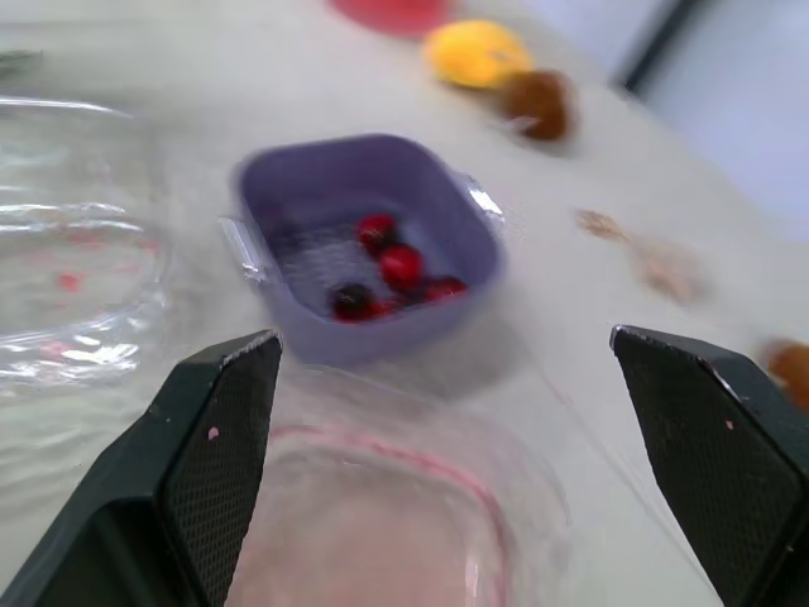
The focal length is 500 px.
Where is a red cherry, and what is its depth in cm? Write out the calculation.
Position in the image: (400, 259)
Edge pixels: (401, 244), (401, 290)
Size in the image = 290 - 244 = 46 px
Physical size ≈ 3.2 cm
Depth = focal length * physical size / size in the image = 500 * 3.2 / 46 = 34.8 cm
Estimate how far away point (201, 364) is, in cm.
7.5
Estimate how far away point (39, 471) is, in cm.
23.1
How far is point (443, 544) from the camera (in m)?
0.248
